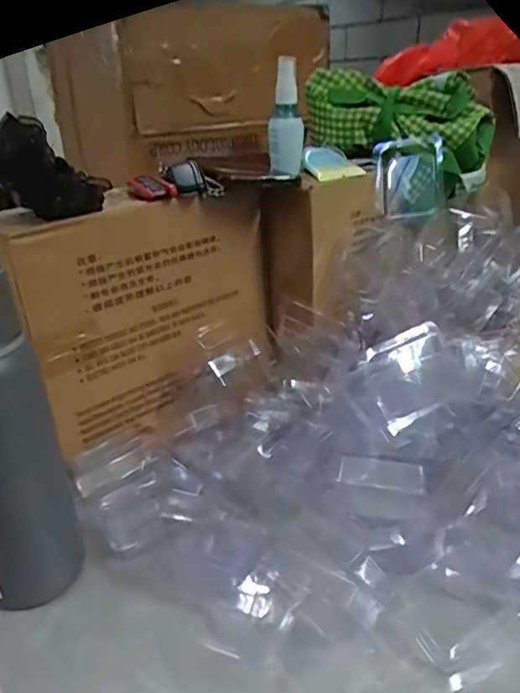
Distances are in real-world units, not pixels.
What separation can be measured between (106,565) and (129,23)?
0.64 metres

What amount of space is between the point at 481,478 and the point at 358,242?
0.30m

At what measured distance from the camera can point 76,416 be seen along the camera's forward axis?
21.52 inches

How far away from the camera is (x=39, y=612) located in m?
0.45

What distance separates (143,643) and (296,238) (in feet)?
1.37

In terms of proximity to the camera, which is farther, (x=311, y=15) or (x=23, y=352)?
(x=311, y=15)

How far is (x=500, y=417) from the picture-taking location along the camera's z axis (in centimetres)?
46.9

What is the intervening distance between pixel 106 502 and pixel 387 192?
46.1cm

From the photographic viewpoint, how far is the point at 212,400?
1.921 feet

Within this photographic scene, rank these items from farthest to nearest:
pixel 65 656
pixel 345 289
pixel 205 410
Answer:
pixel 345 289 > pixel 205 410 > pixel 65 656

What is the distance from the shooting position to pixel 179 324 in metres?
0.59

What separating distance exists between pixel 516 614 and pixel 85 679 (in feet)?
1.05

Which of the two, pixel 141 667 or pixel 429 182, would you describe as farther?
pixel 429 182

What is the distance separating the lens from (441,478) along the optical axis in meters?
0.47

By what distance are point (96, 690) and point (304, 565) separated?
17.8 centimetres

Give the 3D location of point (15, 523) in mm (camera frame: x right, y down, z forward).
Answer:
(-204, 147, 457)

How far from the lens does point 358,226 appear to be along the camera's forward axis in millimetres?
630

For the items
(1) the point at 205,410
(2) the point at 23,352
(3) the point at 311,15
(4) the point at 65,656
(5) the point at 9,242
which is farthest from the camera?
(3) the point at 311,15

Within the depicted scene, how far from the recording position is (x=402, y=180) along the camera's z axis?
25.27 inches

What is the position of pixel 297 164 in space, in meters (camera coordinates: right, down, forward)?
(0.044, -0.213, 0.640)

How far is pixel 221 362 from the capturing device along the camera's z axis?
0.58 m

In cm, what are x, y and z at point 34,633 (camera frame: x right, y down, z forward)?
(-17.8, 22.6, 43.2)

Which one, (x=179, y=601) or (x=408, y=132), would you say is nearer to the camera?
(x=179, y=601)
